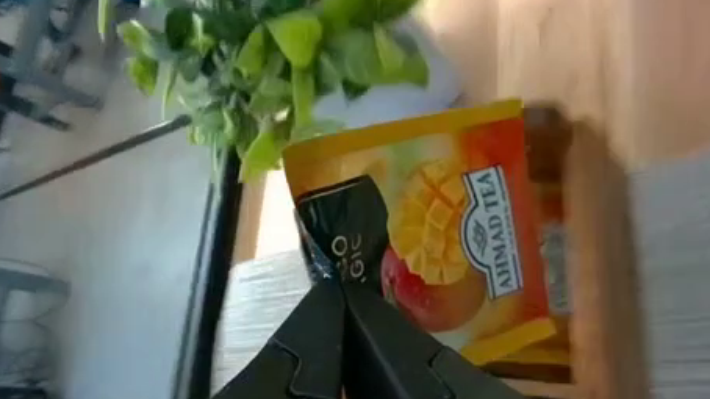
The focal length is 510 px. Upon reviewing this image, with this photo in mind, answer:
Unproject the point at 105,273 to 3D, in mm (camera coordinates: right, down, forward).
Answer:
(-1240, 364, 2383)

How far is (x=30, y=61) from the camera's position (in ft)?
9.18

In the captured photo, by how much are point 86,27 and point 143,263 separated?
91.51 inches

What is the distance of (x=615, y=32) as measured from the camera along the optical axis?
22.2 centimetres

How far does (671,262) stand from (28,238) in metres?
3.88

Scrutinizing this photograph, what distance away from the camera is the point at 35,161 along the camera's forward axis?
3662mm

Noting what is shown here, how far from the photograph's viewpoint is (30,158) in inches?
148.88

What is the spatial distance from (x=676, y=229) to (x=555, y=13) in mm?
114

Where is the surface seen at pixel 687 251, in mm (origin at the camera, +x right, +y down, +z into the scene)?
(110, 18, 180)

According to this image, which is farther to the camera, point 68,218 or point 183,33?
point 68,218

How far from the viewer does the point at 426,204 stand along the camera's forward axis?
0.398 ft

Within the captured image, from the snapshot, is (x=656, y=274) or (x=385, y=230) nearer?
(x=385, y=230)

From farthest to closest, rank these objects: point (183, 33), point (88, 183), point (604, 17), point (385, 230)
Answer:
point (88, 183), point (604, 17), point (183, 33), point (385, 230)

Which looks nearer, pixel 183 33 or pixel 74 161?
pixel 183 33

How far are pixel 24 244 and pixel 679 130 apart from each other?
390.5 centimetres

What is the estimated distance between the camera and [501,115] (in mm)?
134

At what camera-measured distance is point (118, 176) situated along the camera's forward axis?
8.639ft

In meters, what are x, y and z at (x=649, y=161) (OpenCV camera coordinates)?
(0.107, -0.013, 0.197)

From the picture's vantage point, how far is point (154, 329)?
1.96 meters

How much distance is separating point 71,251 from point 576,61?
10.033 ft

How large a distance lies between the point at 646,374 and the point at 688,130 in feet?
0.29

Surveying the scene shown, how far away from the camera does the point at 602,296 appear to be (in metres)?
0.15

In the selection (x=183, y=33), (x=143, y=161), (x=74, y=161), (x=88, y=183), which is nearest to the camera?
(x=183, y=33)
